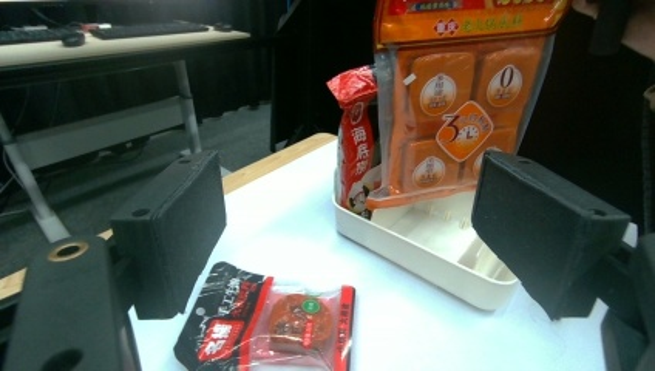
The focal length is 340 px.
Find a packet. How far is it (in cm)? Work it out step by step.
Location: (263, 323)
Opposite edges: (191, 314), (351, 326)
Size in pixels = √((351 - 191)² + (326 - 314)²) = 160 px
True size ≈ 15.0 cm
Distance from the camera = focal length · true size / size in pixels = 340 · 15.0 / 160 = 31.9 cm
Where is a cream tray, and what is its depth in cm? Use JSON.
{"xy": [467, 272], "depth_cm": 32.3}
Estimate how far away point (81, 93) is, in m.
1.701
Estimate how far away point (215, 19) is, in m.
2.157
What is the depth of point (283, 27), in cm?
143.4
